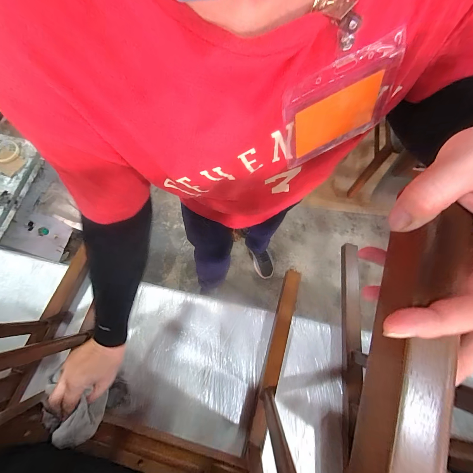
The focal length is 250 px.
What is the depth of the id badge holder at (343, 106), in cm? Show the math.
Opposite edges: (404, 28), (289, 167)
Real size ≈ 15.6 cm
Size in pixels = sqrt((404 - 289)^2 + (167 - 28)^2) = 180 px
Depth = focal length * real size / size in pixels = 250 * 15.6 / 180 = 21.7 cm
